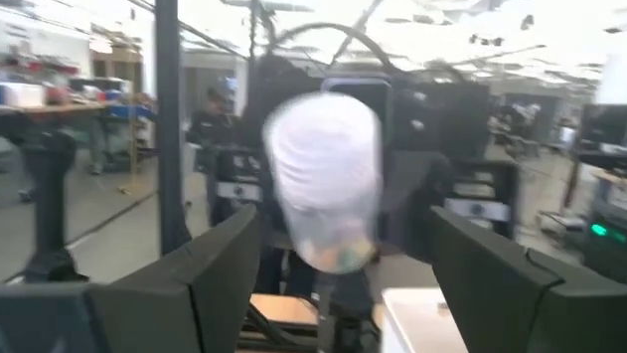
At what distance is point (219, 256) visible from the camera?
0.235ft

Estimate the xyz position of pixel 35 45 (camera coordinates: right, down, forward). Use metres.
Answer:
(-3.185, -1.502, 3.610)

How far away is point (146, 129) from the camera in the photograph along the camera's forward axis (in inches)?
169.75

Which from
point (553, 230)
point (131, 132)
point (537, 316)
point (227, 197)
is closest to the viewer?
point (537, 316)

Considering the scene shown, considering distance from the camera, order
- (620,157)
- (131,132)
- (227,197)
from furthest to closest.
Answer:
(131,132) > (620,157) > (227,197)

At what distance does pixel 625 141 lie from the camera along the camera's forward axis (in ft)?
10.419

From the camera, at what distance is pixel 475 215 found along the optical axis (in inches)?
7.72

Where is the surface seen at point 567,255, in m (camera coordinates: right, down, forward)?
(2.472, 0.762, 3.120)

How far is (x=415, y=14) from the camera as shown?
3.535m

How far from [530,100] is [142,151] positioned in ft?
16.274

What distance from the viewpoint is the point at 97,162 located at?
4.008 meters

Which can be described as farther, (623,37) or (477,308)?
(623,37)

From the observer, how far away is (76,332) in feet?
0.112

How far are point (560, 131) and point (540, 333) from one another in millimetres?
4843

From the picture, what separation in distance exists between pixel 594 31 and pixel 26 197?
249.93 inches

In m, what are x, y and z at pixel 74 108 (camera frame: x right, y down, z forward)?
(-2.567, -0.725, 3.389)

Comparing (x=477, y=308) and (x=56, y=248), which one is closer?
(x=477, y=308)

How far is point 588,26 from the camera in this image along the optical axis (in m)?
3.655

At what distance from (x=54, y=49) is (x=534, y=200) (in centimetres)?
611.8

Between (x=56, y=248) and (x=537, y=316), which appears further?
(x=56, y=248)

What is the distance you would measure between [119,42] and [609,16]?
5889 mm

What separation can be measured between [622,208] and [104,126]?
5.649 metres

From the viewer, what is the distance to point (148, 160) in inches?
178.74
